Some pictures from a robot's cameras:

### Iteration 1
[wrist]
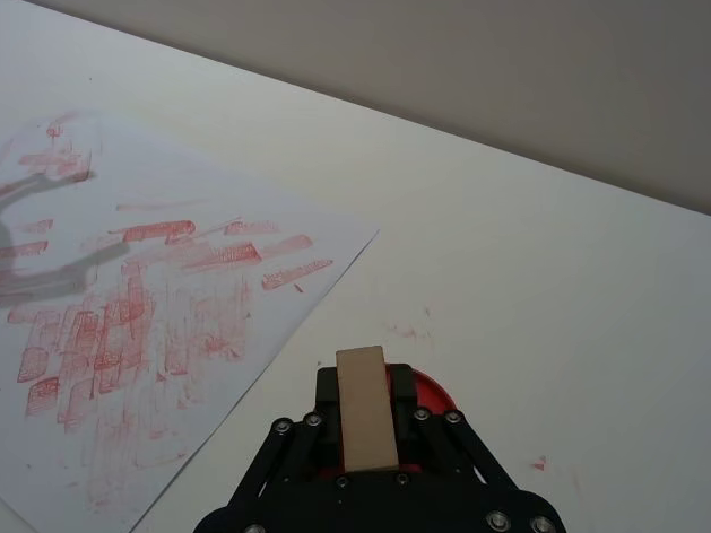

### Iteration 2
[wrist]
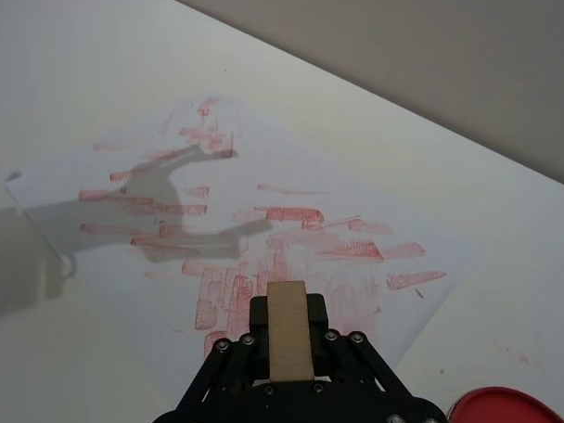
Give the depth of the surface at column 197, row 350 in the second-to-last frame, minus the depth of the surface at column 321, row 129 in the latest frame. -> -131 millimeters
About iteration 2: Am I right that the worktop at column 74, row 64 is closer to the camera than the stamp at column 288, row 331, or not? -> no
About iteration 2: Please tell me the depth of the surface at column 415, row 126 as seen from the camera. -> 363 millimeters
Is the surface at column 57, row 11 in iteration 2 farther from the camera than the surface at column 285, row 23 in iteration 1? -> yes
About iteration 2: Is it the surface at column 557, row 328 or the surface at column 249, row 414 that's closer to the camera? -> the surface at column 249, row 414
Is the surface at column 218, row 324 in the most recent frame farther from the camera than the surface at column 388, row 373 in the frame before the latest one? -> yes
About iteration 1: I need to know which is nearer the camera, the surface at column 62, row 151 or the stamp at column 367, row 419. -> the stamp at column 367, row 419
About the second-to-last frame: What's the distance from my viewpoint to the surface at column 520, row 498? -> 103 millimeters
